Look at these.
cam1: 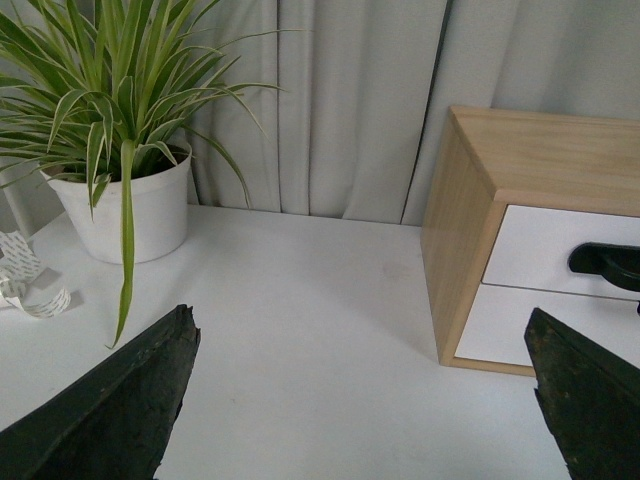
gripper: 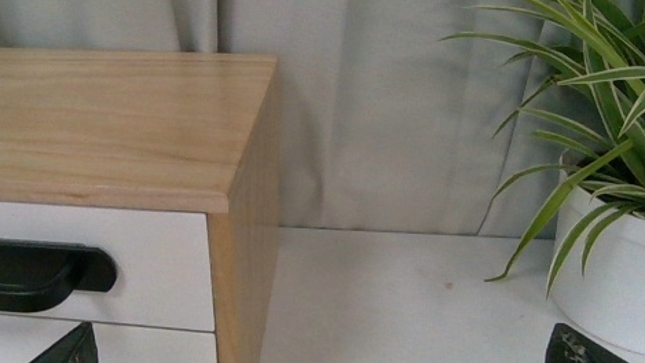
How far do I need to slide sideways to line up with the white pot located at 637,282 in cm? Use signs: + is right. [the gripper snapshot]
28.9
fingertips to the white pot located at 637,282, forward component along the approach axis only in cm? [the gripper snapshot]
27.4
